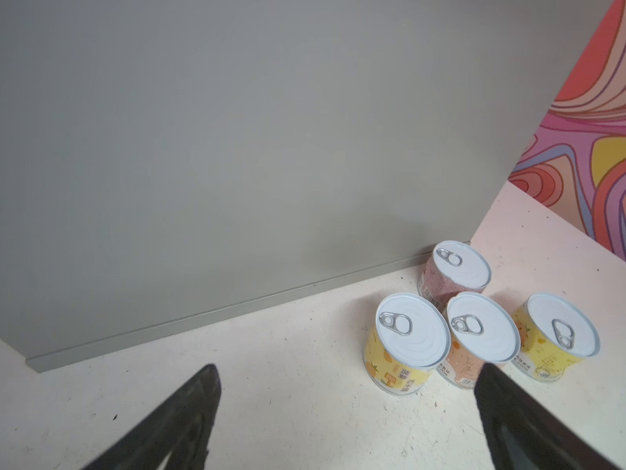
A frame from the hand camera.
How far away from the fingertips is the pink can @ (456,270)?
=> about 27.0 centimeters
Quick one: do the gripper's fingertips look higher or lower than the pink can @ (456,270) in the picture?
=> lower
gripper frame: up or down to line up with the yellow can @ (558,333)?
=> down
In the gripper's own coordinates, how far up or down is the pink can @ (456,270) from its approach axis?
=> 9.9 centimeters down
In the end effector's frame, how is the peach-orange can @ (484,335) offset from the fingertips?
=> 14.2 centimeters right, 12.1 centimeters down, 13.1 centimeters forward
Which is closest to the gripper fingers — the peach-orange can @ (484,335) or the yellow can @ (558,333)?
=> the peach-orange can
